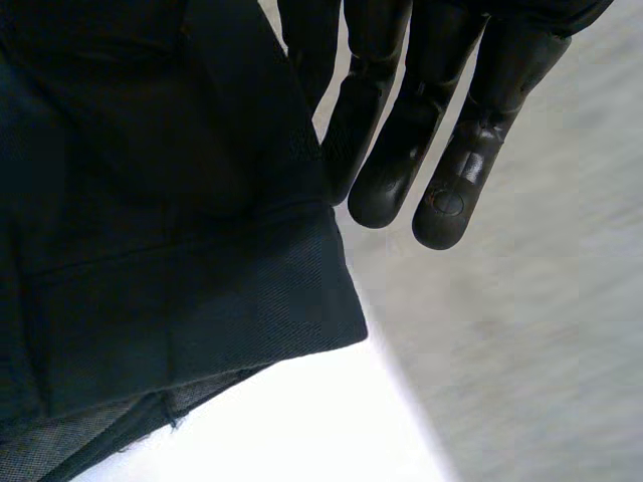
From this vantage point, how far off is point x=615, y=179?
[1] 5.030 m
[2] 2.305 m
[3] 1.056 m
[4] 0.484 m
[4]

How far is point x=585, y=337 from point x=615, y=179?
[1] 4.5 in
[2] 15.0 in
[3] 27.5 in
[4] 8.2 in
[4]

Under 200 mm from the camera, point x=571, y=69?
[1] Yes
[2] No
[2]

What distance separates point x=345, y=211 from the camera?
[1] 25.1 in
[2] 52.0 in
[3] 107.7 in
[1]

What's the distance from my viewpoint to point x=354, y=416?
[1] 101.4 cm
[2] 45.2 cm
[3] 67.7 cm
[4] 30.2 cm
[2]

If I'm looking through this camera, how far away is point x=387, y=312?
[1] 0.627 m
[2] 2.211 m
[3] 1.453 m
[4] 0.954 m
[1]

